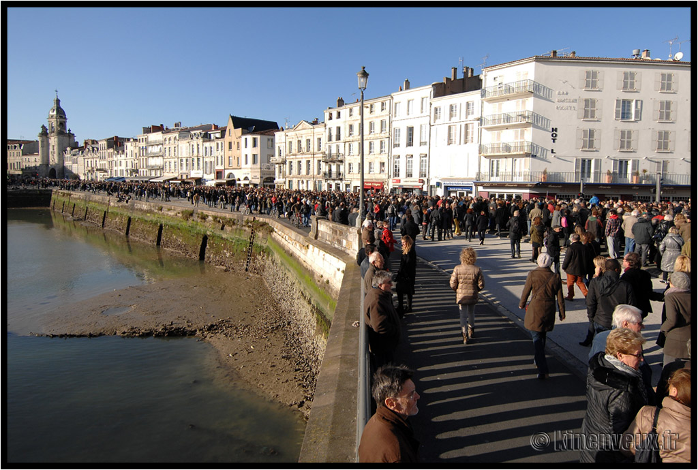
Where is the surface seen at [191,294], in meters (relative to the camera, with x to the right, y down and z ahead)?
(-6.53, 2.48, 18.28)

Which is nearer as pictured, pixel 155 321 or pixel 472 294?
pixel 472 294

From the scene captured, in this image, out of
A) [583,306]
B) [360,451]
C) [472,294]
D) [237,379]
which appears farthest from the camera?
[237,379]

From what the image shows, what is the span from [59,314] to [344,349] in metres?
14.0

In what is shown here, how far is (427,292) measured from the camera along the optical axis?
9297mm

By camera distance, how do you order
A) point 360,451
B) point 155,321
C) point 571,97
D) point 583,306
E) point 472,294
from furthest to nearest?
1. point 571,97
2. point 155,321
3. point 583,306
4. point 472,294
5. point 360,451

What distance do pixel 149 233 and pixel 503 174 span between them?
27725 mm

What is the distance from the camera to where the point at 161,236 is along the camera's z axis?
107 ft

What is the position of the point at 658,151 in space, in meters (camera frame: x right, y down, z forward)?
(22.20, -5.98, 31.50)

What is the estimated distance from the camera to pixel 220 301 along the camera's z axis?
17297 millimetres

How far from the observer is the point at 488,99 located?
111 feet

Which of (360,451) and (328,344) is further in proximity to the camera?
(328,344)

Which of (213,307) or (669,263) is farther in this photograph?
(213,307)

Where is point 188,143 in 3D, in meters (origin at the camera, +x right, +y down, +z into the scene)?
(-24.99, -14.27, 68.44)

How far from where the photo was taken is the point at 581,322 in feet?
23.9

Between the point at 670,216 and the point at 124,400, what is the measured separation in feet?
44.8

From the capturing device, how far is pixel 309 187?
170 ft

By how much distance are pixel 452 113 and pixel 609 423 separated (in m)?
36.7

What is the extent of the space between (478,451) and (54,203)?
68.2 m

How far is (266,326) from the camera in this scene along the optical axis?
14250mm

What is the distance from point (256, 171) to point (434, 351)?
54475 mm

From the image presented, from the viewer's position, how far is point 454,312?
25.8 ft

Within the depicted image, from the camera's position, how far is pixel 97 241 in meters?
34.1
